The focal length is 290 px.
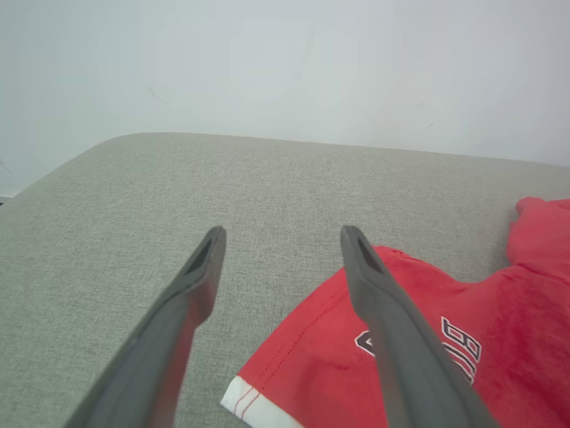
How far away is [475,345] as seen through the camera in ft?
0.539

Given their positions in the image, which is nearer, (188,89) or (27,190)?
(27,190)

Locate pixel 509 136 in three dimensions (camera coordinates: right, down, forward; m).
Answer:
(0.487, -0.169, 0.621)

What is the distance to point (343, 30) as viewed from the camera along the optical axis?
0.545 m

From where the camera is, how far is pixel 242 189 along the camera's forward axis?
31.3cm

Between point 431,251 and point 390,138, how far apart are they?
0.454m

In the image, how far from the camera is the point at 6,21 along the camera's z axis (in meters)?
0.552

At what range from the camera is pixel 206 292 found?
3.33 inches

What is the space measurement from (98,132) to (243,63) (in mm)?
384

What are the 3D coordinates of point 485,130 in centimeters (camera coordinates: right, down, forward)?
(43.1, -18.0, 61.8)

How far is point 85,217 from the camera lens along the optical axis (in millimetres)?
270

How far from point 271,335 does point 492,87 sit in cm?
66.9

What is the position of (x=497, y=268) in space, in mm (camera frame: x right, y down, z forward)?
(178, 45, 236)

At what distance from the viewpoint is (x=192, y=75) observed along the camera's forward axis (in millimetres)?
598

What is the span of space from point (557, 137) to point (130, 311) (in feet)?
2.789

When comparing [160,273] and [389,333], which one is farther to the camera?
[160,273]

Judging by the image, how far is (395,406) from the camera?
6.3cm

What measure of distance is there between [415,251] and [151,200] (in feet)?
0.851

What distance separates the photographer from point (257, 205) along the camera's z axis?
0.289 meters

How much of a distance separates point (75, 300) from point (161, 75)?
548 mm

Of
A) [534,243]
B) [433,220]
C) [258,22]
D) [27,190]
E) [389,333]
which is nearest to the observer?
[389,333]

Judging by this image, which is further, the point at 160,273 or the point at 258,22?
the point at 258,22

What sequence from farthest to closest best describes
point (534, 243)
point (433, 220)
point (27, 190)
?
point (27, 190) → point (433, 220) → point (534, 243)
